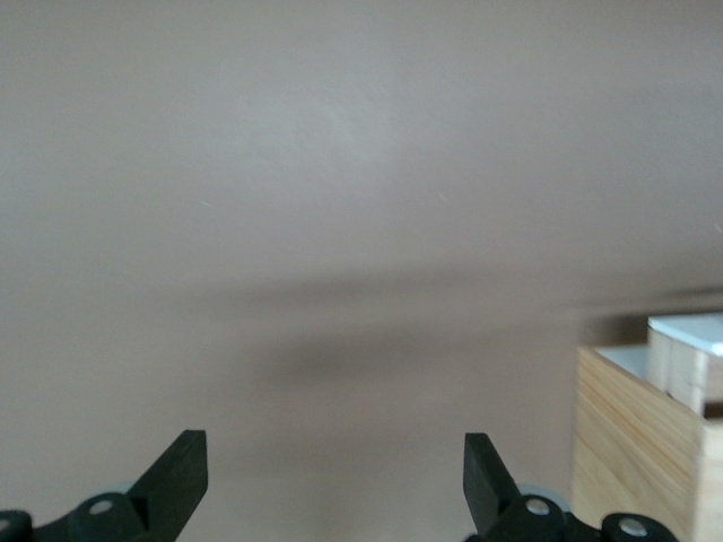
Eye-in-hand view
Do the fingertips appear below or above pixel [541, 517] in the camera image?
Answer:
above
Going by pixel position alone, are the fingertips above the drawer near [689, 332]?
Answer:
no
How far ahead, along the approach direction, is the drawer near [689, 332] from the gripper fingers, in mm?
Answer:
251 mm
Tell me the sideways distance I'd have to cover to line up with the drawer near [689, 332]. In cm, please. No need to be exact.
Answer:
32 cm right
